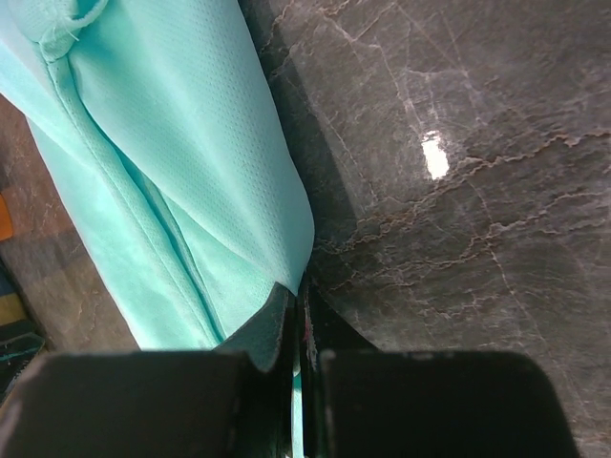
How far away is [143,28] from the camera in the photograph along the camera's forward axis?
0.135 meters

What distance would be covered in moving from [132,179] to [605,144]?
0.179m

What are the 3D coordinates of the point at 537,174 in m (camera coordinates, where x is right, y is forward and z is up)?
(0.057, 0.090, 0.014)

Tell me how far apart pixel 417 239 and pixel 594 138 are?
51mm

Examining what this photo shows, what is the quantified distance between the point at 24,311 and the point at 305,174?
0.573 m

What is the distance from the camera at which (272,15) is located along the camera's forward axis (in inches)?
4.67

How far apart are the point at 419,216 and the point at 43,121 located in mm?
202

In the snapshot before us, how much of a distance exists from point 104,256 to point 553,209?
229 millimetres

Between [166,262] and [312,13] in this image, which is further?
[166,262]

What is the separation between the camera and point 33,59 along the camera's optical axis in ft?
0.574

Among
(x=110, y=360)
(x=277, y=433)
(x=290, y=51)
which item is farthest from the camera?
(x=290, y=51)

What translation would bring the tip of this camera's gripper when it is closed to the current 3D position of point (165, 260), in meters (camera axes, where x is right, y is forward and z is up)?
(-0.066, 0.035, 0.005)

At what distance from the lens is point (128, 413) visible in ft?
0.101

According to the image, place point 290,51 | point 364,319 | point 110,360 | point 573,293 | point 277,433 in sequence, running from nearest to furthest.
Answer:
1. point 110,360
2. point 277,433
3. point 573,293
4. point 290,51
5. point 364,319

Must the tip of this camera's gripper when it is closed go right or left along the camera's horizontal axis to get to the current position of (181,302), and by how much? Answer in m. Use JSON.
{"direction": "left", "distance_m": 0.061}

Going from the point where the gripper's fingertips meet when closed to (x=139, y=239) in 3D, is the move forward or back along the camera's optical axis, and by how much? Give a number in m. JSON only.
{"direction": "forward", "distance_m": 0.040}

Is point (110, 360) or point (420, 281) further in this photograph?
point (420, 281)

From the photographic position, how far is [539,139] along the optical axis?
0.087m

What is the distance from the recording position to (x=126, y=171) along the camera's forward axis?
179mm

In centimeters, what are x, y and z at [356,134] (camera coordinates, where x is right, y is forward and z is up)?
(1.6, 11.6, 3.0)

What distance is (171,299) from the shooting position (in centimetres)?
20.0

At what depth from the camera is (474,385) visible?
32 mm

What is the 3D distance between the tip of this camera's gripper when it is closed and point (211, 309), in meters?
0.059

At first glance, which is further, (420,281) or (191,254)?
(191,254)

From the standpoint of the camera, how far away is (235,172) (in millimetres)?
126

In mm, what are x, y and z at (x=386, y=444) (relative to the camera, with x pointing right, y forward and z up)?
(7, 29, -17)

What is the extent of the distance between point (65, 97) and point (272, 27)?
0.366ft
